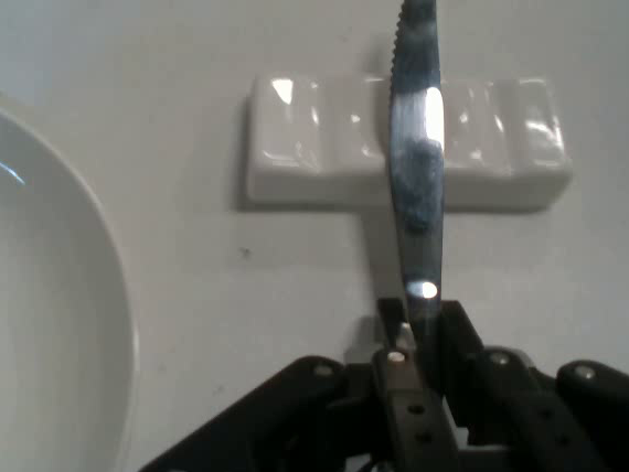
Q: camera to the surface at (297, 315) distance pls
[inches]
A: 7.8 inches
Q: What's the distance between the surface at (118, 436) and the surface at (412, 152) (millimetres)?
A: 107 millimetres
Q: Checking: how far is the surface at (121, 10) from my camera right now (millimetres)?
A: 237 millimetres
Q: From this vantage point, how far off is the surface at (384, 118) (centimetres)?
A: 20.3 centimetres
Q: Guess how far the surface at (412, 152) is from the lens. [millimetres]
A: 186 millimetres
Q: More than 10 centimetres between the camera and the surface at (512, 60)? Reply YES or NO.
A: YES
